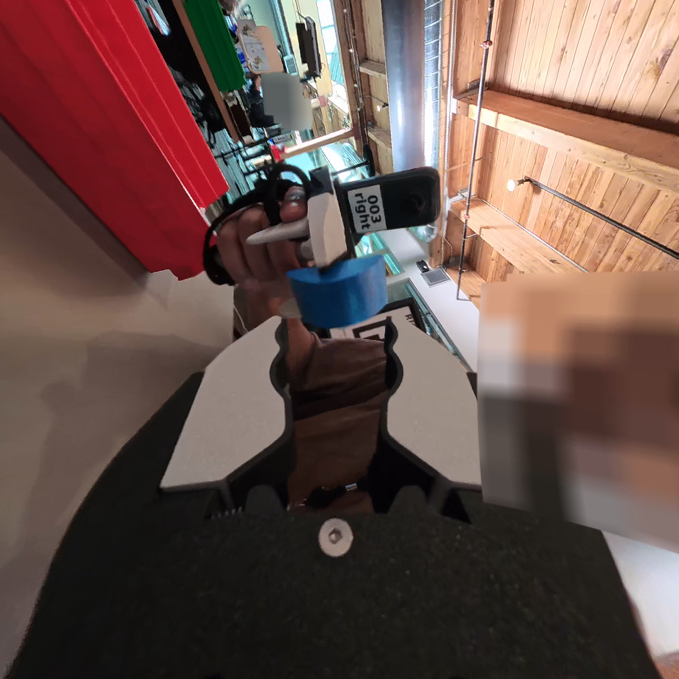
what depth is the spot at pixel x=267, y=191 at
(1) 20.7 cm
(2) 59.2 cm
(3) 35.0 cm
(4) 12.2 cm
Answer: (1)
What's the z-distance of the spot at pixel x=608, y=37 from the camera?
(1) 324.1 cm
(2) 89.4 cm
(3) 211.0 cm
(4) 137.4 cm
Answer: (3)
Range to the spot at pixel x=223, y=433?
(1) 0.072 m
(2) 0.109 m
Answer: (1)
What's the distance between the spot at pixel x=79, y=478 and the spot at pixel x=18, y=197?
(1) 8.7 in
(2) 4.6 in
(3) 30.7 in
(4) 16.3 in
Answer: (1)
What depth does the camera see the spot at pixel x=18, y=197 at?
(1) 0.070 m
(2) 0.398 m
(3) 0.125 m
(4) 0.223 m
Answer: (4)
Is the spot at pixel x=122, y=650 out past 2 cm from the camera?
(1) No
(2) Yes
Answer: (2)
